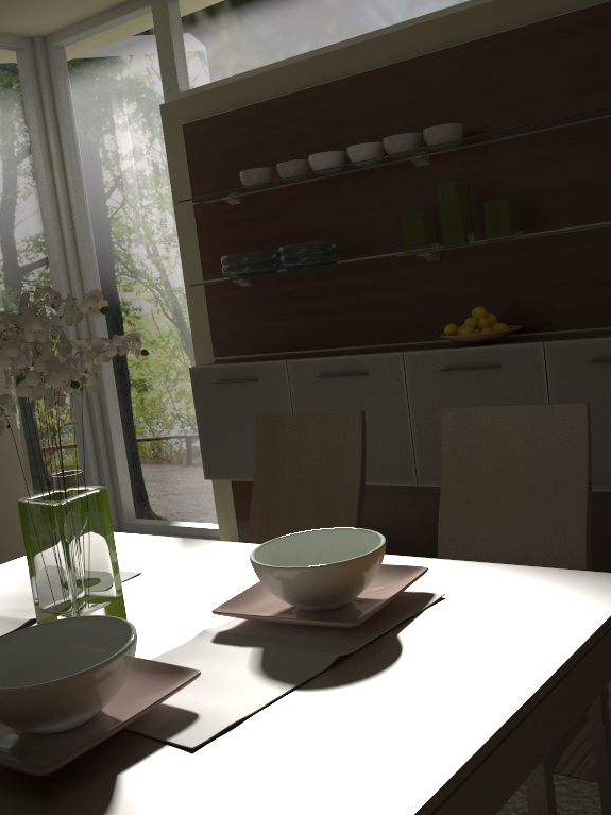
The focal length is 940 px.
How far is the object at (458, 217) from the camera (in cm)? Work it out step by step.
Edge pixels: (453, 181), (458, 246)
Actual size: about 26.6 cm
Size in the image = sqrt((458 - 453)^2 + (246 - 181)^2) = 65 px
Distance from the camera = focal length * actual size / size in the image = 940 * 26.6 / 65 = 384.7 cm
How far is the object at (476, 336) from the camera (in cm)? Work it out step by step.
Edge pixels: (439, 338), (522, 328)
Actual size: about 34.0 cm
Size in the image = sqrt((522 - 439)^2 + (338 - 328)^2) = 84 px
Distance from the camera = focal length * actual size / size in the image = 940 * 34.0 / 84 = 380.5 cm
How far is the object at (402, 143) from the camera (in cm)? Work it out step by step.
Edge pixels: (383, 145), (422, 138)
Actual size: about 16.5 cm
Size in the image = sqrt((422 - 383)^2 + (145 - 138)^2) = 40 px
Distance from the camera = focal length * actual size / size in the image = 940 * 16.5 / 40 = 387.8 cm
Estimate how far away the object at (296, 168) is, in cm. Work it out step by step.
Edge pixels: (277, 172), (310, 165)
Actual size: about 15.4 cm
Size in the image = sqrt((310 - 277)^2 + (172 - 165)^2) = 34 px
Distance from the camera = focal length * actual size / size in the image = 940 * 15.4 / 34 = 425.8 cm
